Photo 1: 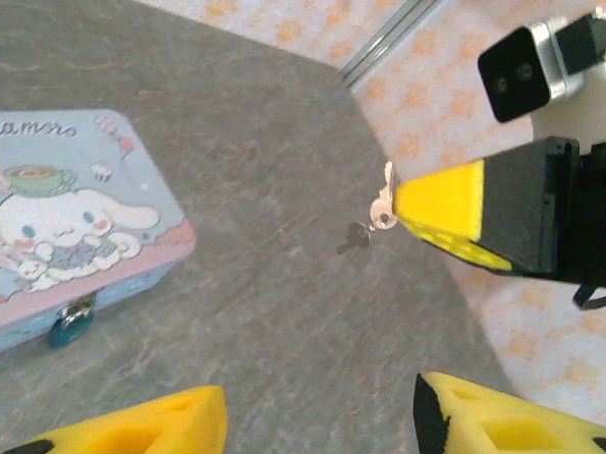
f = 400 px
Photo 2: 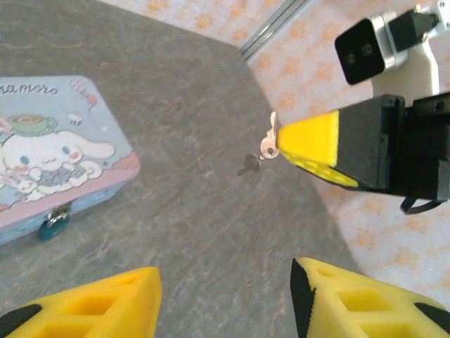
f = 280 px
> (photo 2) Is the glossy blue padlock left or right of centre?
left
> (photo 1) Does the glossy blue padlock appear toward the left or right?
left
